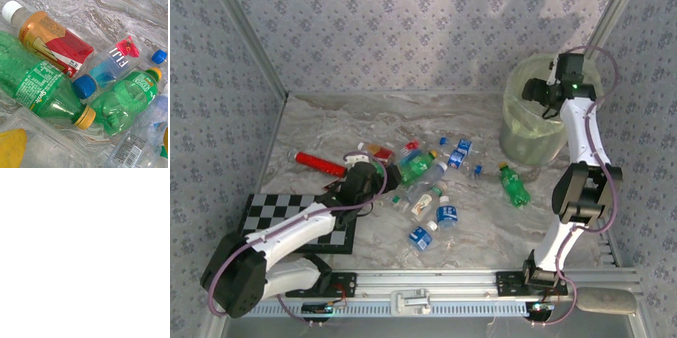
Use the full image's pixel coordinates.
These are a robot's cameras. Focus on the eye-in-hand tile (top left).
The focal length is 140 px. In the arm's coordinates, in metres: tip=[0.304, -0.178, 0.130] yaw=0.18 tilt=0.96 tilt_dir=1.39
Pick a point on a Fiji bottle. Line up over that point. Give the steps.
Fiji bottle: at (113, 64)
Spot straight below the gripper: (57, 141)
Gap right in the image ≈ 0.059 m
Gap up in the image ≈ 0.104 m
Image right, in the arm's axes = (cos(yaw), sin(yaw)) = (cos(0.18), sin(0.18)) = (0.984, 0.179)
Image up, in the arm's axes = (-sin(yaw), cos(yaw)) = (-0.179, 0.984)
Move = gap right * image right + gap up * image up = 0.059 * (0.984, 0.179) + 0.104 * (-0.179, 0.984) = (0.039, 0.113) m
New position = tip + move = (0.304, -0.178) + (0.039, 0.113) = (0.343, -0.065) m
Distance to move = sqrt(0.039^2 + 0.113^2) = 0.120 m
Lined up before the move (within 0.02 m)? 0.120 >= 0.02, so no
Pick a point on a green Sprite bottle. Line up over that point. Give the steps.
Green Sprite bottle: at (21, 80)
Spot straight below the gripper: (57, 141)
Gap right in the image ≈ -0.056 m
Gap up in the image ≈ 0.055 m
Image right, in the arm's axes = (cos(yaw), sin(yaw)) = (cos(0.18), sin(0.18)) = (0.984, 0.179)
Image up, in the arm's axes = (-sin(yaw), cos(yaw)) = (-0.179, 0.984)
Move = gap right * image right + gap up * image up = -0.056 * (0.984, 0.179) + 0.055 * (-0.179, 0.984) = (-0.065, 0.044) m
New position = tip + move = (0.304, -0.178) + (-0.065, 0.044) = (0.239, -0.134) m
Distance to move = sqrt((-0.065)^2 + 0.044^2) = 0.078 m
Lined up before the move (within 0.02 m)? 0.078 >= 0.02, so no
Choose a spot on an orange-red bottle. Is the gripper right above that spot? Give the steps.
Orange-red bottle: at (54, 43)
Spot straight below the gripper: (57, 141)
Gap right in the image ≈ -0.029 m
Gap up in the image ≈ 0.113 m
Image right, in the arm's axes = (cos(yaw), sin(yaw)) = (cos(0.18), sin(0.18)) = (0.984, 0.179)
Image up, in the arm's axes = (-sin(yaw), cos(yaw)) = (-0.179, 0.984)
Move = gap right * image right + gap up * image up = -0.029 * (0.984, 0.179) + 0.113 * (-0.179, 0.984) = (-0.049, 0.106) m
New position = tip + move = (0.304, -0.178) + (-0.049, 0.106) = (0.255, -0.072) m
Distance to move = sqrt((-0.049)^2 + 0.106^2) = 0.117 m
Lined up (within 0.02 m)? 0.117 >= 0.02, so no
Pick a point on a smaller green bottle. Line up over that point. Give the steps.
Smaller green bottle: at (125, 101)
Spot straight below the gripper: (57, 141)
Gap right in the image ≈ 0.074 m
Gap up in the image ≈ 0.050 m
Image right, in the arm's axes = (cos(yaw), sin(yaw)) = (cos(0.18), sin(0.18)) = (0.984, 0.179)
Image up, in the arm's axes = (-sin(yaw), cos(yaw)) = (-0.179, 0.984)
Move = gap right * image right + gap up * image up = 0.074 * (0.984, 0.179) + 0.050 * (-0.179, 0.984) = (0.064, 0.062) m
New position = tip + move = (0.304, -0.178) + (0.064, 0.062) = (0.368, -0.116) m
Distance to move = sqrt(0.064^2 + 0.062^2) = 0.089 m
Lined up before the move (within 0.02 m)? 0.089 >= 0.02, so no
